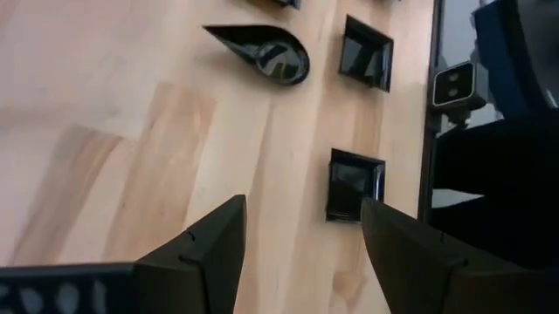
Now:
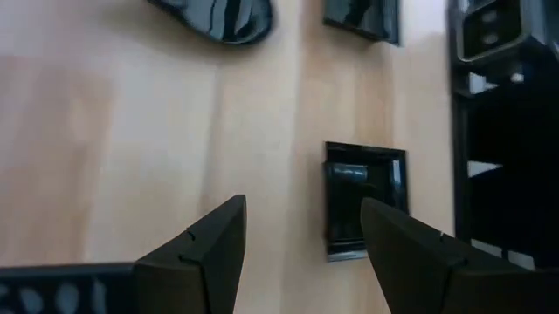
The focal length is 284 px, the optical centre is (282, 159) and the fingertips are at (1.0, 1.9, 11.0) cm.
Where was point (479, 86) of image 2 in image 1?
[445, 123]
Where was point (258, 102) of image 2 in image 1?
[293, 120]
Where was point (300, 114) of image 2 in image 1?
[318, 130]
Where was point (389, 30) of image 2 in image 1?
[383, 81]
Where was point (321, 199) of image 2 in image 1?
[325, 185]
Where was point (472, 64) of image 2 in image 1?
[439, 108]
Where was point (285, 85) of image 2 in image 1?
[310, 111]
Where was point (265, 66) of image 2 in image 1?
[300, 98]
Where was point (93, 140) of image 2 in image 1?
[201, 139]
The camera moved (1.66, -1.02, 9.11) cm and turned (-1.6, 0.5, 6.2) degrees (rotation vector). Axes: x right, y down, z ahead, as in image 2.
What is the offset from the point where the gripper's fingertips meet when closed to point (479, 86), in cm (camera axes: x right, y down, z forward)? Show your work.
Match in image 1: (445, 123)
Lens distortion: small
Corrected for the turn = (445, 123) rotated by (1.6, -0.5, -6.2) degrees = (437, 98)
Parallax in x = 437 - 479 = -42 px
Pixels from centre = 437 - 282 = 155 px
Depth = (focal length * move right - pixels from centre * move ahead) / parallax = (284 * 1.66 - 155 * 9.11) / (-42) = (471.44 - 1412.05) / (-42) = -940.61 / (-42) = 22.4 cm
Right of the camera ≈ 15.8 cm
Down from the camera ≈ -5.8 cm
From the fingertips = (right, down, depth) - fingertips = (15.8, -5.8, 22.4) - (1.0, 1.9, 11.0) = (14.8, -7.7, 11.4) cm
Between the fingers? no
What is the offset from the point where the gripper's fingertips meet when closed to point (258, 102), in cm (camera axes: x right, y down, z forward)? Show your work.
Match in image 1: (293, 120)
Lens distortion: small
Corrected for the turn = (293, 120) rotated by (1.6, -0.5, -6.2) degrees = (286, 111)
Parallax in x = 286 - 258 = 28 px
Pixels from centre = 286 - 282 = 4 px
Depth = (focal length * move right - pixels from centre * move ahead) / parallax = (284 * 1.66 - 4 * 9.11) / 28 = (471.44 - 36.44) / 28 = 435 / 28 = 15.5 cm
Right of the camera = (x - centre x) * depth / focal length = (258 - 282) * 15.5 / 284 = -1.3 cm
Down from the camera = (y - centre y) * depth / focal length = (102 - 159) * 15.5 / 284 = -3.1 cm
From the fingertips = (right, down, depth) - fingertips = (-1.3, -3.1, 15.5) - (1.0, 1.9, 11.0) = (-2.3, -5.0, 4.5) cm
Between the fingers? no
